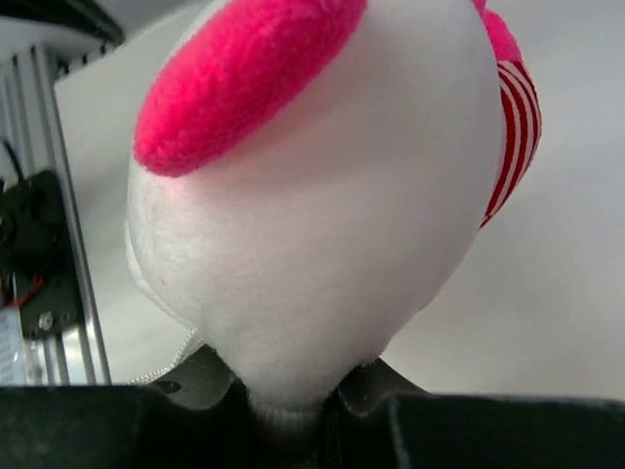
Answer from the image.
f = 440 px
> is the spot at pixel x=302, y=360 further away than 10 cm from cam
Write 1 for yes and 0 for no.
0
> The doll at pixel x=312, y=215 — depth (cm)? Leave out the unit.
7.3
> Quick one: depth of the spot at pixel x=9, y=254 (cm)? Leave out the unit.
41.9
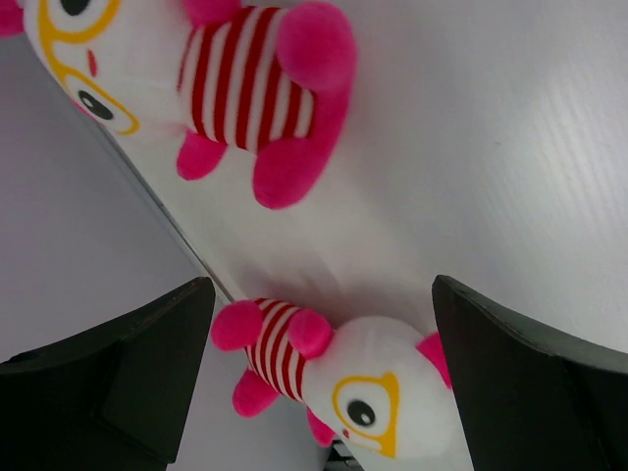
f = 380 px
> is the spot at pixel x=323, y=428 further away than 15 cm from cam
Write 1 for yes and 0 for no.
1
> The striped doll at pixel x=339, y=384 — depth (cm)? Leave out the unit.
25.9
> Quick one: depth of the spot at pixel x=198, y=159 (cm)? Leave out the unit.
24.0
